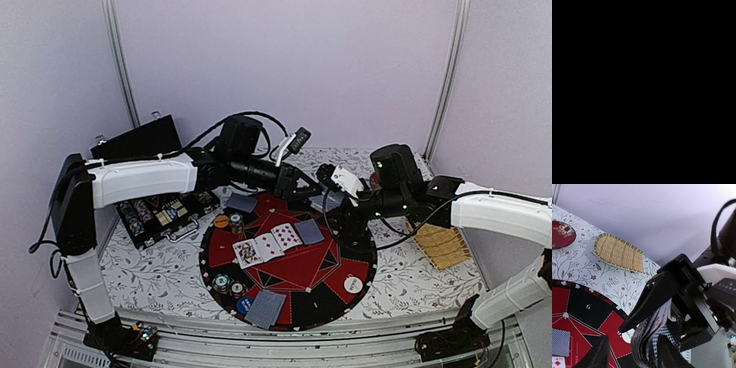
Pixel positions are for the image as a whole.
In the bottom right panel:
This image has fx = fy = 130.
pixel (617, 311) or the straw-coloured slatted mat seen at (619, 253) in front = pixel (617, 311)
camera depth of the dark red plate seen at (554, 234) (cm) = 38
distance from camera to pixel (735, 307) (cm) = 5
